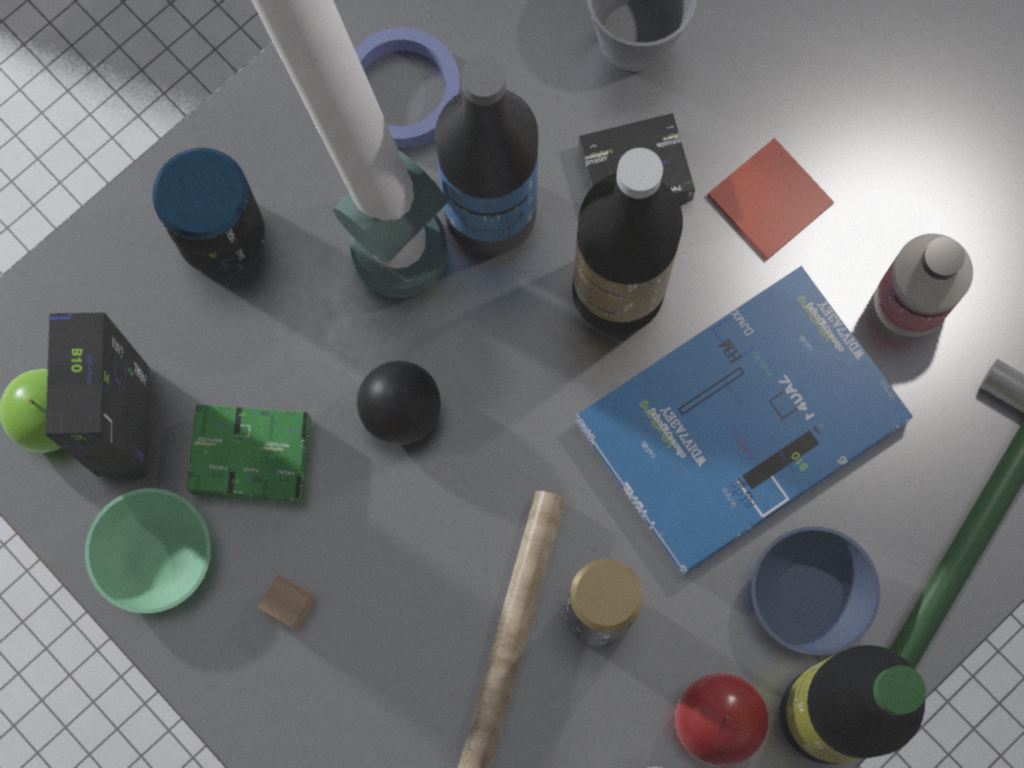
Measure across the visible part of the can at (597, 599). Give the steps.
Real size ≈ 5.2 cm
Edges: (571, 586), (635, 618)
Apparent size = √((635 - 571)² + (618 - 586)²) = 72 px
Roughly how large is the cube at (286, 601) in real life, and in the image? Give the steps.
Real size ≈ 3.4 cm
Edges: (268, 591), (305, 612)
Apparent size = √((305 - 268)² + (612 - 591)²) = 43 px
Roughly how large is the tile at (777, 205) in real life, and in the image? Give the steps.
Real size ≈ 7.4 cm
Edges: (742, 164), (800, 232)
Apparent size = √((800 - 742)² + (232 - 164)²) = 89 px
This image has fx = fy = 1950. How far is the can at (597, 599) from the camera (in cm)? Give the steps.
Distance = focal length · real size / apparent size = 1950 · 5.2 / 72 = 140.8 cm
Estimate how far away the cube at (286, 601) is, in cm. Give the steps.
Distance = focal length · real size / apparent size = 1950 · 3.4 / 43 = 154.2 cm
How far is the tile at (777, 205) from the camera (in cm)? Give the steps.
Distance = focal length · real size / apparent size = 1950 · 7.4 / 89 = 162.1 cm
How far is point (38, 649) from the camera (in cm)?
227.1
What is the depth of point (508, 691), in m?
1.502
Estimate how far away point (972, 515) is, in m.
1.531
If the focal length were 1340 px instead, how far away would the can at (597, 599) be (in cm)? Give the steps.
Distance = focal length · real size / apparent size = 1340 · 5.2 / 72 = 96.8 cm
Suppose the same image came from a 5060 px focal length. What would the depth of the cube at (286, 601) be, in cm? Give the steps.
Distance = focal length · real size / apparent size = 5060 · 3.4 / 43 = 400.1 cm
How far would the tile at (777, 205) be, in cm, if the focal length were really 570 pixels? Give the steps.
Distance = focal length · real size / apparent size = 570 · 7.4 / 89 = 47.4 cm
